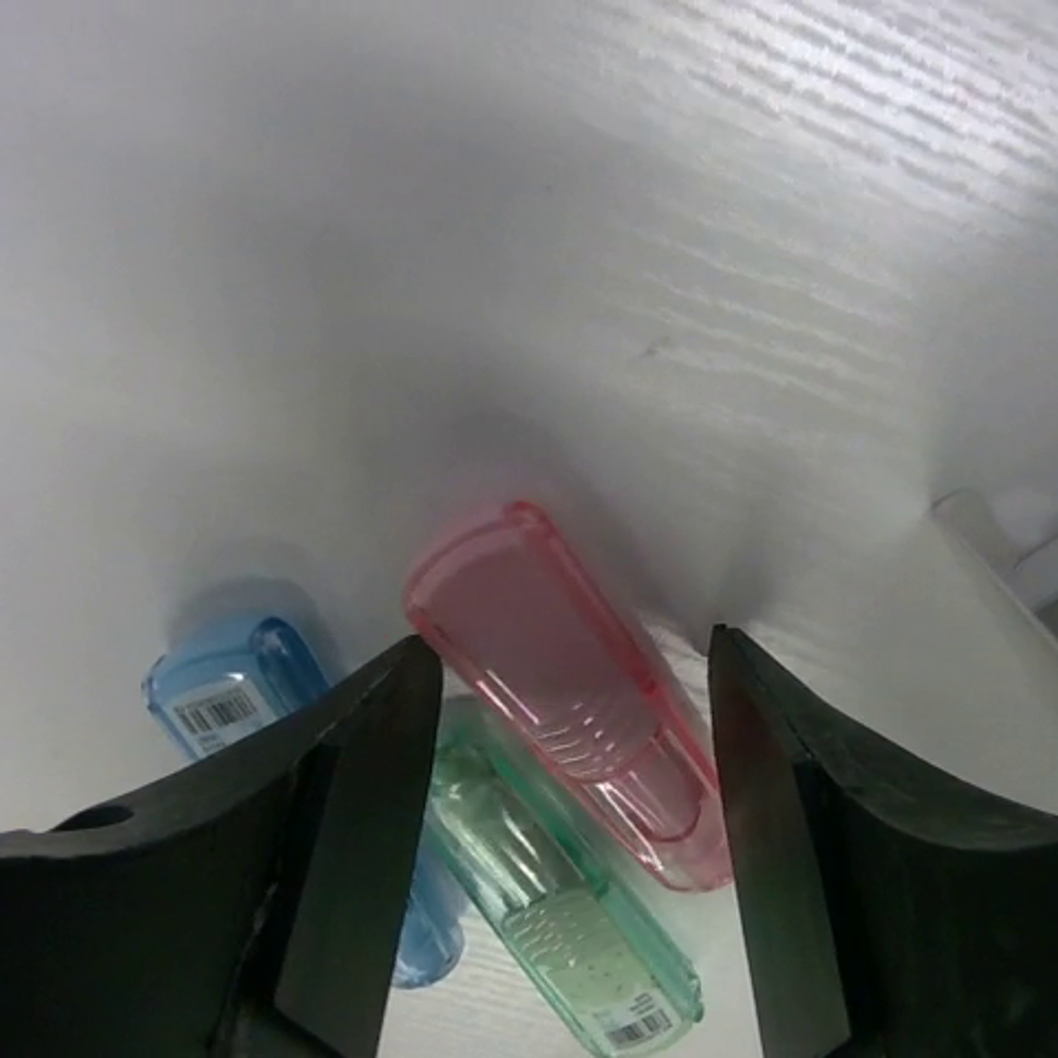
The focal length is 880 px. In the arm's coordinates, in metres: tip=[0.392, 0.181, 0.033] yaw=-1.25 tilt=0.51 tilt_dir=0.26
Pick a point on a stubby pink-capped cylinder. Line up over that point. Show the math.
Stubby pink-capped cylinder: at (503, 600)
Going straight down, the gripper lands at: (573, 647)
Gap right in the image ≈ -0.011 m
Gap up in the image ≈ 0.014 m
Image right, in the arm's axes = (cos(yaw), sin(yaw)) = (cos(-1.25), sin(-1.25)) = (0.315, -0.949)
Image up, in the arm's axes = (-sin(yaw), cos(yaw)) = (0.949, 0.315)
Move = gap right × image right + gap up × image up = -0.011 × (0.315, -0.949) + 0.014 × (0.949, 0.315) = (0.010, 0.015) m
Goal = tip + move = (0.392, 0.181) + (0.010, 0.015) = (0.402, 0.196) m
Length of the move = √(0.010² + 0.015²) = 0.018 m
Lined up already (within 0.02 m)? 0.018 < 0.02, so yes
